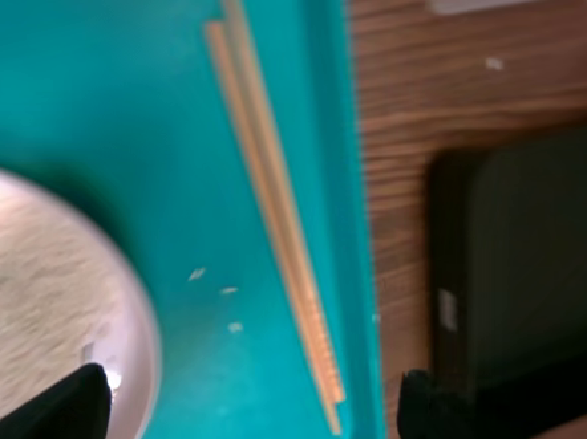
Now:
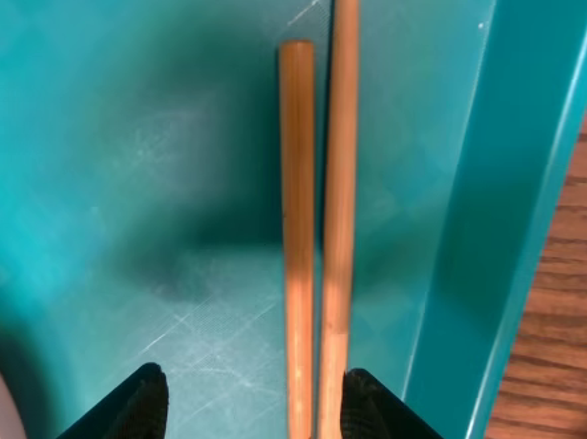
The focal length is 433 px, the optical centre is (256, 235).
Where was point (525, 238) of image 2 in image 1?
[343, 85]
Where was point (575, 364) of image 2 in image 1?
[397, 153]
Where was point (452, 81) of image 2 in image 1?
[287, 24]
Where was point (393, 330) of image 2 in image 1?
[304, 161]
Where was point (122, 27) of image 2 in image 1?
[122, 36]
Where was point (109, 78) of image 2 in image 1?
[121, 65]
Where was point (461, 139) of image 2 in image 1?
[301, 51]
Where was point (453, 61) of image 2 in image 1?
[285, 14]
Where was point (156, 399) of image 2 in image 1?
on the gripper
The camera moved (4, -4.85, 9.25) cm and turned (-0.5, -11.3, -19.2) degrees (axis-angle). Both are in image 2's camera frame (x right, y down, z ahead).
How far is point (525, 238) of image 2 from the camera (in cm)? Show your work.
Same point in image 1: (343, 85)
Lens distortion: small
Without the rotation = (343, 85) rotated by (0.5, 11.3, 19.2) degrees = (486, 124)
Shift in y = 124 - 238 = -114 px
Pixels from centre = 124 - 235 = -111 px
Depth = (focal length * move down - pixels from centre * move ahead) / shift = (433 * (-4.85) - (-111) * 9.25) / (-114) = (-2100.05 - (-1026.75)) / (-114) = -1073.3 / (-114) = 9.4 cm
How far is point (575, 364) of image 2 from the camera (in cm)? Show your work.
Same point in image 1: (397, 153)
Lens distortion: small
Without the rotation = (397, 153) rotated by (0.5, 11.3, 19.2) degrees = (521, 212)
Shift in y = 212 - 364 = -152 px
Pixels from centre = 212 - 235 = -23 px
Depth = (focal length * move down - pixels from centre * move ahead) / shift = (433 * (-4.85) - (-23) * 9.25) / (-152) = (-2100.05 - (-212.75)) / (-152) = -1887.3 / (-152) = 12.4 cm
